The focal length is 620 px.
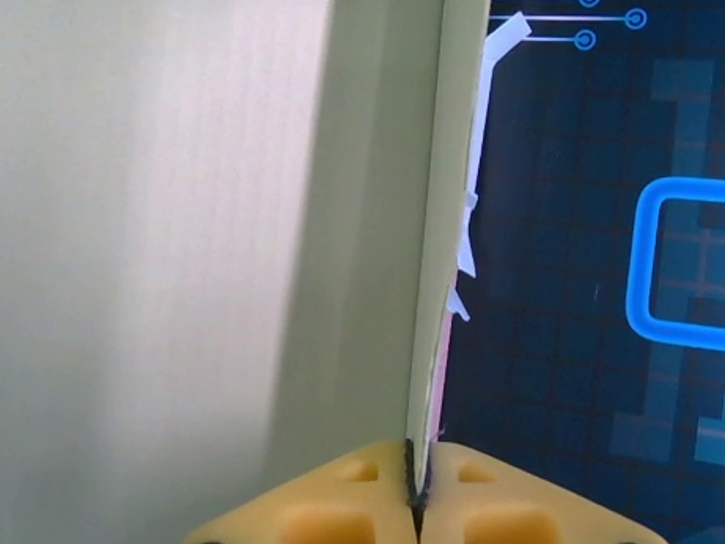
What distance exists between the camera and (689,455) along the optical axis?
0.471 metres

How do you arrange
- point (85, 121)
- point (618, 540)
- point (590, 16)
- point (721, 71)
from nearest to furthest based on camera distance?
point (618, 540) < point (85, 121) < point (721, 71) < point (590, 16)

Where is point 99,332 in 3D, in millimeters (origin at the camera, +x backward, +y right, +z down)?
(-107, -44, 10)

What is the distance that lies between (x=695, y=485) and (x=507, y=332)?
0.188m

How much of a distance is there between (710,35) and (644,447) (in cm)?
33.5

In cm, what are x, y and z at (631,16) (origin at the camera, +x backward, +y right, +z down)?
(-48.3, 22.2, -21.1)

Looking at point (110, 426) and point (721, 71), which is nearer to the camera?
point (110, 426)

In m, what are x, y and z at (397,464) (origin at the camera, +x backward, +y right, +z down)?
(-0.085, 0.005, 0.026)

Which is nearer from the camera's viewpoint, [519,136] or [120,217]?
[120,217]

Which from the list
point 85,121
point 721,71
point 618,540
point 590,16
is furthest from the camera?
point 590,16

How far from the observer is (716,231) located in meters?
0.462

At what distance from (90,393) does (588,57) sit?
496 millimetres

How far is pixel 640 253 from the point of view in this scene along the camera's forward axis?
0.483 m

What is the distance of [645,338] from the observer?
1.583ft

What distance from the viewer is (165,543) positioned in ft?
0.372

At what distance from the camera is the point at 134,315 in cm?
10.9

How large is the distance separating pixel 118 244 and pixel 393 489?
6.2 centimetres

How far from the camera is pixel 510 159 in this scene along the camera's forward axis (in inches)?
20.47

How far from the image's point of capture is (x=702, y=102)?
0.464 m

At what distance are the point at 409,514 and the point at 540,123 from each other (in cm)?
48.8

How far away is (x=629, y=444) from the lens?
1.600 feet

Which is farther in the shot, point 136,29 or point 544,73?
point 544,73

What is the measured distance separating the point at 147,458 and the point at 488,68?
483 millimetres
